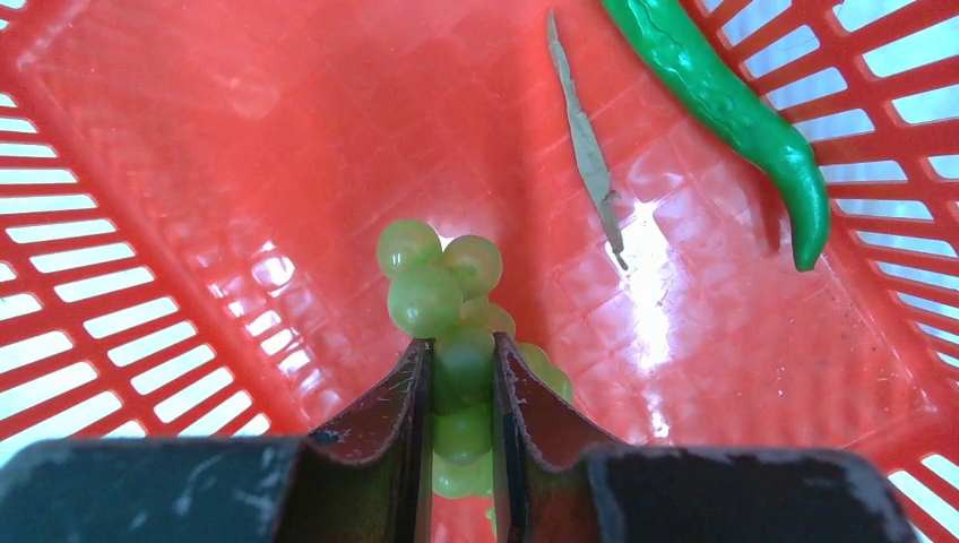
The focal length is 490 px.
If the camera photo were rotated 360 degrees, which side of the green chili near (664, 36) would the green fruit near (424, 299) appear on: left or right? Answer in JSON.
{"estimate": "left"}

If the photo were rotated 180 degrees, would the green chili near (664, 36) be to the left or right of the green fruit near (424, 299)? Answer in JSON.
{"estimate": "left"}

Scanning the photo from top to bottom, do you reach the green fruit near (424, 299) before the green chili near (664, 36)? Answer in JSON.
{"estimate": "no"}

